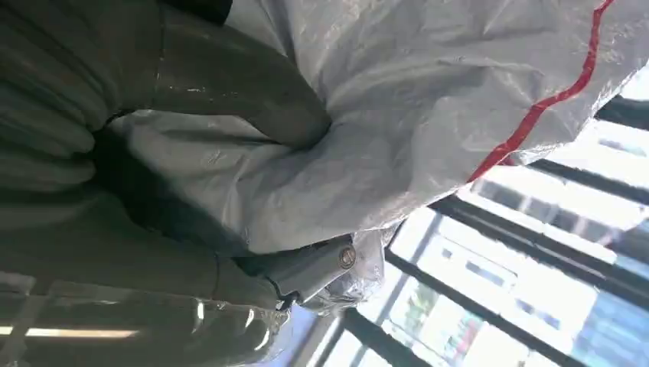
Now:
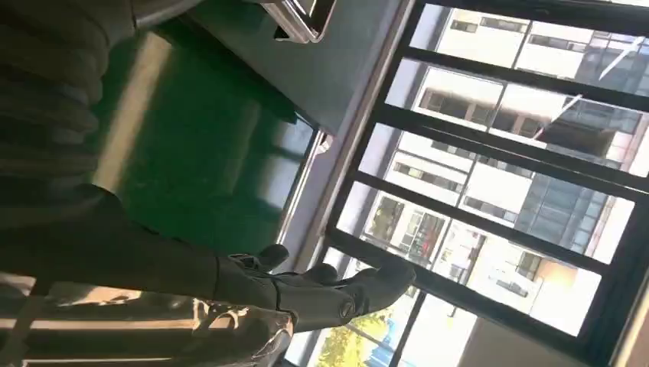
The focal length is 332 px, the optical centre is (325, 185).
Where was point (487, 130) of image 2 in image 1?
[542, 228]
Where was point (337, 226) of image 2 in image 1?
[359, 309]
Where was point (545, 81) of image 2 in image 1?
[613, 185]
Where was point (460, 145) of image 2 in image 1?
[508, 242]
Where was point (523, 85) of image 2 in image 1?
[586, 184]
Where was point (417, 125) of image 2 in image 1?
[462, 212]
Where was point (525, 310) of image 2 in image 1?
out of view
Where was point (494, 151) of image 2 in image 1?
[548, 256]
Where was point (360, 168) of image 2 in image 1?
[393, 251]
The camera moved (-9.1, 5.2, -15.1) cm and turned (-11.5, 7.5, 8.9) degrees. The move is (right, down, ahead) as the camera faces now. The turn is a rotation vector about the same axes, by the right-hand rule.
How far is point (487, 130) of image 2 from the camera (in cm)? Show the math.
Same point in image 1: (542, 228)
Lens distortion: small
With the camera's turn undone = (542, 228) rotated by (11.5, -7.5, -8.9) degrees = (484, 132)
Disparity in x = 484 − 487 = -3 px, too small to triangulate
Estimated depth ≈ 284.7 cm
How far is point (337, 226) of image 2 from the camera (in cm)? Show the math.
Same point in image 1: (359, 309)
Lens distortion: small
With the camera's turn undone = (359, 309) rotated by (11.5, -7.5, -8.9) degrees = (328, 234)
Disparity in x = 328 − 337 = -9 px, too small to triangulate
Estimated depth ≈ 307.2 cm
